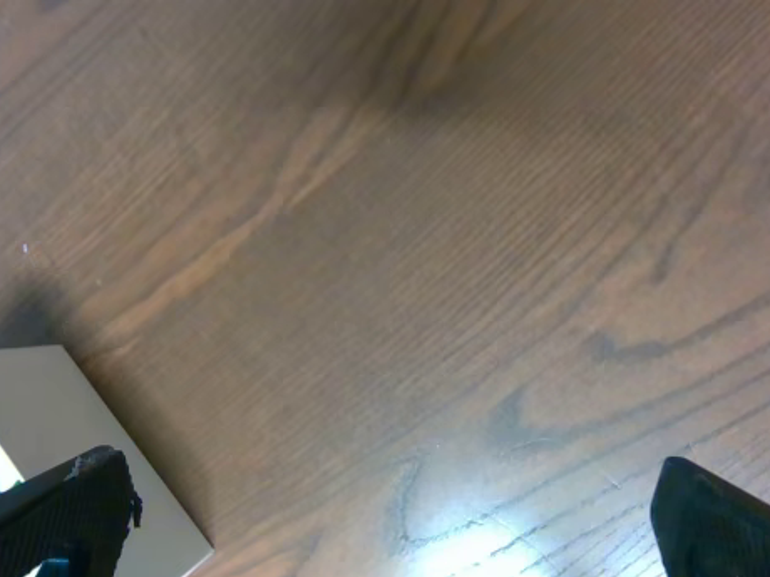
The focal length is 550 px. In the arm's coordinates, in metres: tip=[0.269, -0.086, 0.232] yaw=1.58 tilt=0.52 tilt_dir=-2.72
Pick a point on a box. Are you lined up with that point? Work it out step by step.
Box: pixel (12, 392)
Where the gripper would land: (476, 373)
Gap right in the picture ≈ -0.277 m
Gap up in the picture ≈ -0.013 m
Picture right, in the arm's axes = (cos(yaw), sin(yaw)) = (cos(1.58), sin(1.58)) = (-0.009, 1.000)
Picture up, in the arm's axes = (-sin(yaw), cos(yaw)) = (-1.000, -0.009)
Move = gap right × picture right + gap up × picture up = -0.277 × (-0.009, 1.000) + (-0.013) × (-1.000, -0.009) = (0.015, -0.277) m
Target = tip + move = (0.269, -0.086) + (0.015, -0.277) = (0.284, -0.363) m
Length of the move = √(0.015² + (-0.277)²) = 0.277 m
Lined up (within 0.02 m)? 0.277 ≥ 0.02, so no
